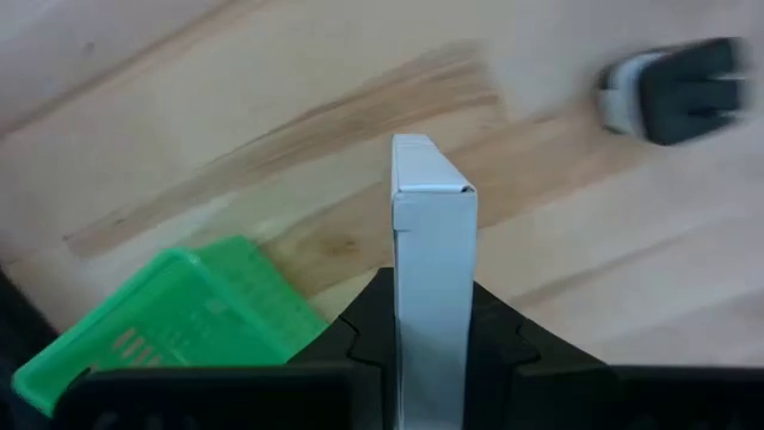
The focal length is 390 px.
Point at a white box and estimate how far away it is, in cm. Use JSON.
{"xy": [433, 192], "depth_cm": 6.6}
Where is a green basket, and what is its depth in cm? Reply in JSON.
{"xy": [208, 309], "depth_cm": 21.6}
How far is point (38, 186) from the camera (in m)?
0.195
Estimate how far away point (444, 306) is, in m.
0.072
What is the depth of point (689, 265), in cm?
20.1
